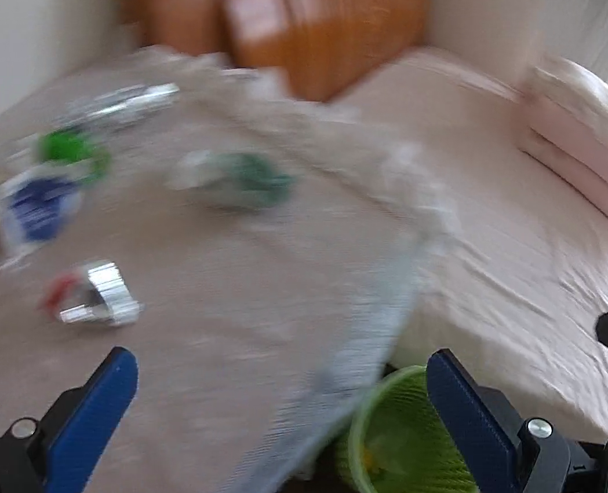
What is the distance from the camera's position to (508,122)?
3.785ft

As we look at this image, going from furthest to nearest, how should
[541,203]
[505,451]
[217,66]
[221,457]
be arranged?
[541,203], [217,66], [221,457], [505,451]

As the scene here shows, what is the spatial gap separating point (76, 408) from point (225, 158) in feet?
0.808

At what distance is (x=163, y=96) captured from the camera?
0.358 meters

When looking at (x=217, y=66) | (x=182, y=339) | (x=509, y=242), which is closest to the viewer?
(x=182, y=339)

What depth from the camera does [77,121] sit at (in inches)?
11.57

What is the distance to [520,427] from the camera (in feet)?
0.227

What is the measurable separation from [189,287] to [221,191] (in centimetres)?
8.9

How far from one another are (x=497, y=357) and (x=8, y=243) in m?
0.760

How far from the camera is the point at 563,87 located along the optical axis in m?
0.848

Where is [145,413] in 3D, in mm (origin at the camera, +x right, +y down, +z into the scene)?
(-105, 111, 202)

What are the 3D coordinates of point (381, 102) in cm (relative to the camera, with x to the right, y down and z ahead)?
(24.3, -44.7, 103.2)

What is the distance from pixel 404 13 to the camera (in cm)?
110.7

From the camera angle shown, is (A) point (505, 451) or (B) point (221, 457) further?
(B) point (221, 457)

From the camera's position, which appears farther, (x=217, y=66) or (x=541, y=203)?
(x=541, y=203)

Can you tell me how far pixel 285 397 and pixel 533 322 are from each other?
683 millimetres

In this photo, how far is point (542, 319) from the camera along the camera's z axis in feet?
2.196

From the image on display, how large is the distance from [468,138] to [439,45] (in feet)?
2.738

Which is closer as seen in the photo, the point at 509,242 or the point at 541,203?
the point at 509,242

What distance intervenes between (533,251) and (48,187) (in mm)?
982

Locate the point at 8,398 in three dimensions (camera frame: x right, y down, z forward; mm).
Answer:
(-221, 114, 181)

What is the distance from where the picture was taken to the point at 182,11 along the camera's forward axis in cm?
46.9

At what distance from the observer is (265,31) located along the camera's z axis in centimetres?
60.9
